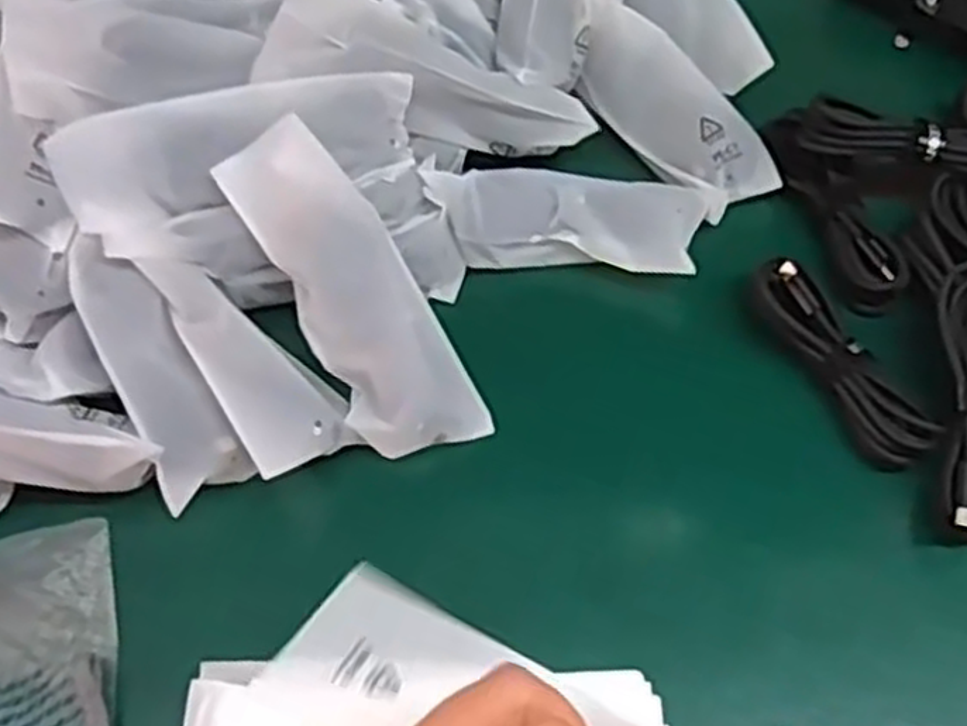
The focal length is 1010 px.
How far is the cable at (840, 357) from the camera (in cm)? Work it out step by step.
Endpoints: (753, 272), (920, 462)
Actual span ≈ 10.9 cm
Apparent span = sqrt((920 - 753)^2 + (462 - 272)^2) = 253 px
Distance = focal length * actual span / apparent span = 1010 * 10.9 / 253 = 43.5 cm
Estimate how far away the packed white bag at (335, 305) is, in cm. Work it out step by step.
Endpoints: (263, 132), (436, 444)
Actual span ≈ 15.3 cm
Apparent span = sqrt((436 - 263)^2 + (444 - 132)^2) = 357 px
Distance = focal length * actual span / apparent span = 1010 * 15.3 / 357 = 43.3 cm
